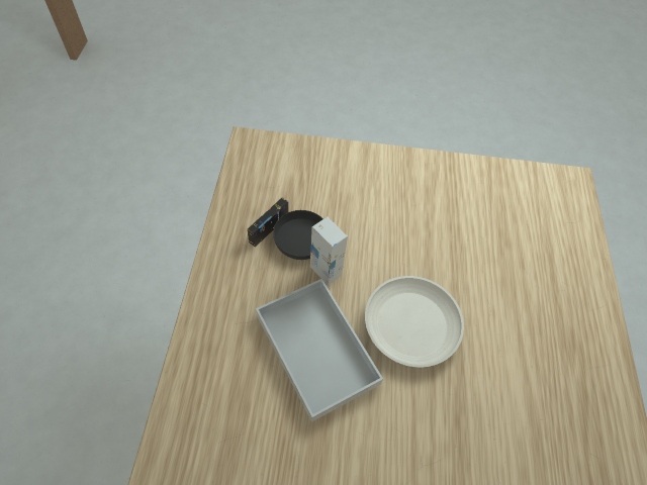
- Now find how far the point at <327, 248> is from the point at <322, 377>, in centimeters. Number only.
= 22
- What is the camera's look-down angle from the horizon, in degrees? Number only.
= 57
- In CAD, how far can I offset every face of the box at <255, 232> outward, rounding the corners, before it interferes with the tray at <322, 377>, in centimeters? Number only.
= 14
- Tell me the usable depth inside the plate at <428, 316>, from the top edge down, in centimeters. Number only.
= 2
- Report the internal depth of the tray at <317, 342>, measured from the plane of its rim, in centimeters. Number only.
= 3
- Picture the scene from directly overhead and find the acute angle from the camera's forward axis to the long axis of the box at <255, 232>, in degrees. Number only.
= 34
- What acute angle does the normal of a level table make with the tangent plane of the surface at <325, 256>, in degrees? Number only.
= 0
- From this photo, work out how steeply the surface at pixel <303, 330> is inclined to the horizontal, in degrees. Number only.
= 0
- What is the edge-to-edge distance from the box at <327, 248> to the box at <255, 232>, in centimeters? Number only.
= 11
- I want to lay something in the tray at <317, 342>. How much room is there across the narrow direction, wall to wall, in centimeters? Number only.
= 13
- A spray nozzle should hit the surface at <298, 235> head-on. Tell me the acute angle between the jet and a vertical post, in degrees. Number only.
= 0
